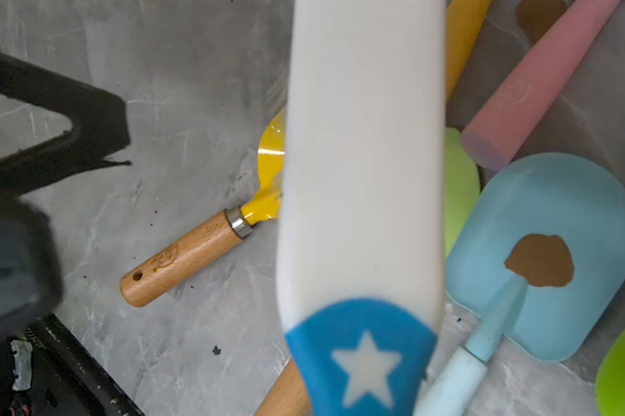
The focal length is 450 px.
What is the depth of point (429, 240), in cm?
9.1
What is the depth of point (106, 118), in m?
0.138
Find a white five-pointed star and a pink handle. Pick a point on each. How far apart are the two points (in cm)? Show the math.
White five-pointed star: pixel (369, 365), depth ≈ 8.0 cm
Pink handle: pixel (516, 107), depth ≈ 20.4 cm
Offset in the image plane ≈ 10.3 cm
Depth offset = 20.4 - 8.0 = 12.4 cm
Straight-line distance = sqrt(offset in the image plane^2 + depth offset^2) = sqrt(10.3^2 + 12.4^2) = 16.1 cm
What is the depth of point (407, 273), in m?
0.088
